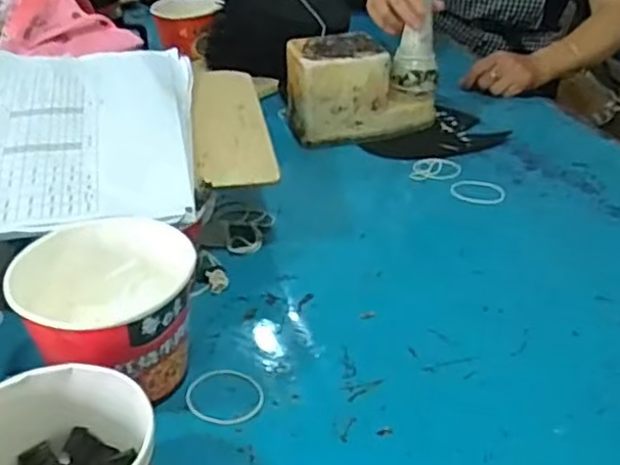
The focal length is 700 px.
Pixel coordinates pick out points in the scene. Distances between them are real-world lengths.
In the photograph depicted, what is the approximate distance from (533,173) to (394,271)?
0.28 m

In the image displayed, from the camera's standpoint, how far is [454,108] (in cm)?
104.0

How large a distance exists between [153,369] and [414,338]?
225 mm

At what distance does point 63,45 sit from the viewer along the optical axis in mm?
918

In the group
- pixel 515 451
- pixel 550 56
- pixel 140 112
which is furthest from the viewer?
pixel 550 56

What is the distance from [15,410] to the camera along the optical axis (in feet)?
1.46

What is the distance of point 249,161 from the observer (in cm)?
68.9

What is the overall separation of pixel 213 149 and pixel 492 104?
520mm

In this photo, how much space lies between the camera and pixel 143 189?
2.042ft

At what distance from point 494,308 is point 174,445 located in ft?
1.02

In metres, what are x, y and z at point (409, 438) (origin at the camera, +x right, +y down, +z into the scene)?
(0.072, 0.150, 0.507)

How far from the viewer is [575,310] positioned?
0.63 meters

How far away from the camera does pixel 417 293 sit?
2.156ft

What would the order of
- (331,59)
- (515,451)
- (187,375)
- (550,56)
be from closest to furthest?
(515,451) → (187,375) → (331,59) → (550,56)

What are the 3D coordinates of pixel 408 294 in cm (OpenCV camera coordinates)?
(9.2, 5.8, 65.5)

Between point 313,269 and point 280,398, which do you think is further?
point 313,269

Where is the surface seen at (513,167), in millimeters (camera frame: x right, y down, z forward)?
(253, -82, 881)

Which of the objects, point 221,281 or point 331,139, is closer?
point 221,281

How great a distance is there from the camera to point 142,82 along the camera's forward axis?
781mm

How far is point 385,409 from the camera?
1.743 feet

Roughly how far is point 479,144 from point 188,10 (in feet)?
1.82

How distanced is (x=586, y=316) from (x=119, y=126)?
48.0 centimetres
